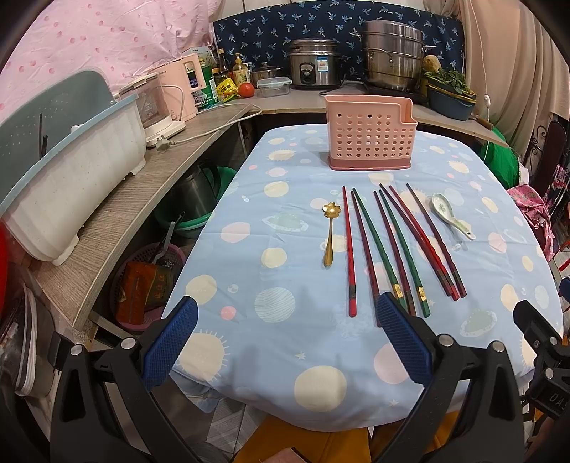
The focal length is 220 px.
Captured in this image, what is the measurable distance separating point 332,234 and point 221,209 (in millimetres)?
202

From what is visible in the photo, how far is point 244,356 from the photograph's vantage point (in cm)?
20.7

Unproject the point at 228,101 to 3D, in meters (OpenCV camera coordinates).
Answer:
(-0.268, -0.602, 0.868)

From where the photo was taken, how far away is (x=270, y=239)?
31.9 cm

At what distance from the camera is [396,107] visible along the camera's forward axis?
31.4 centimetres

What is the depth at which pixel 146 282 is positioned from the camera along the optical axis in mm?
447

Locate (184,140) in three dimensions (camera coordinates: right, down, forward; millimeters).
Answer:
(-255, -229, 475)

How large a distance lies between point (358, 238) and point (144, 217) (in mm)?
340

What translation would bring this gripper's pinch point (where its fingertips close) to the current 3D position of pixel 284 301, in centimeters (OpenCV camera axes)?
(-0.2, 4.8, 11.9)

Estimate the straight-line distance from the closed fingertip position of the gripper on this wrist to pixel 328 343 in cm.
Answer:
12.4

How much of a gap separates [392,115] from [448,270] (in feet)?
0.928

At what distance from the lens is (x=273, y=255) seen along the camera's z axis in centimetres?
29.9

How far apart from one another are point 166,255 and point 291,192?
1.454 ft

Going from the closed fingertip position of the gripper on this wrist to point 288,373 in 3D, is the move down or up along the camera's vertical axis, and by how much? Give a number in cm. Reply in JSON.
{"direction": "down", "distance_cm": 11.1}

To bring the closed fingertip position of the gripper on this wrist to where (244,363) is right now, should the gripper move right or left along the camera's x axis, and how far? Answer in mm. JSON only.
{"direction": "left", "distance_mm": 44}

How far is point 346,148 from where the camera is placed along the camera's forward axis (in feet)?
1.288

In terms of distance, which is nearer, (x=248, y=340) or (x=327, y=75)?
(x=248, y=340)

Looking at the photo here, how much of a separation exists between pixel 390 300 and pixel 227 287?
22.0cm

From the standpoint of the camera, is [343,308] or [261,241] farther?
[261,241]

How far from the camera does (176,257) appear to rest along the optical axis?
57.7 centimetres

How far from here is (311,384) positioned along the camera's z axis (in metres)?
0.179

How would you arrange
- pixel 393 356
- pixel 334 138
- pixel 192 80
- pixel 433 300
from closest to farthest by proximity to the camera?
1. pixel 393 356
2. pixel 433 300
3. pixel 334 138
4. pixel 192 80

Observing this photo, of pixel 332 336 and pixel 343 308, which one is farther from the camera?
pixel 343 308

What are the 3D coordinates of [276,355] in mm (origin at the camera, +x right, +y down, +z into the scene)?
(-10, 132, 205)

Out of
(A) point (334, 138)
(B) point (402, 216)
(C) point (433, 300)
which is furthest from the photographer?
(A) point (334, 138)

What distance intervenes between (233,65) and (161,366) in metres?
1.276

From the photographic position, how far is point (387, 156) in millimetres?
394
